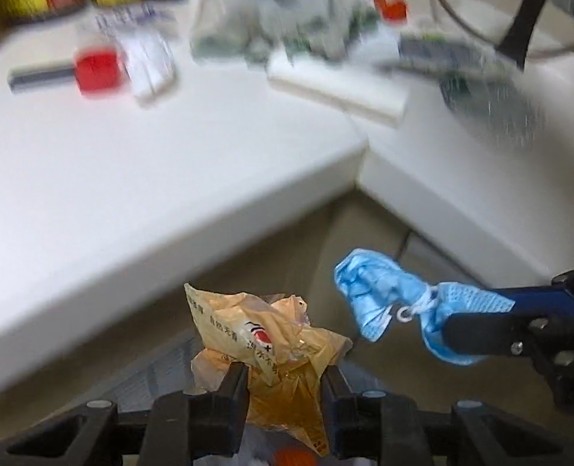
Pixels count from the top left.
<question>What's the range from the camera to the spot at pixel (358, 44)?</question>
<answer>35 centimetres</answer>
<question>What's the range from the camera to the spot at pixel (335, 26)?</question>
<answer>31 centimetres</answer>
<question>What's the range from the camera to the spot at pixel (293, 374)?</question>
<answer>14 centimetres</answer>
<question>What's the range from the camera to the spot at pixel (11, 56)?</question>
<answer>35 centimetres</answer>
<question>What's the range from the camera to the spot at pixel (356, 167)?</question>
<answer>31 centimetres</answer>
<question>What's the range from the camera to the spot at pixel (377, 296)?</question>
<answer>21 centimetres</answer>
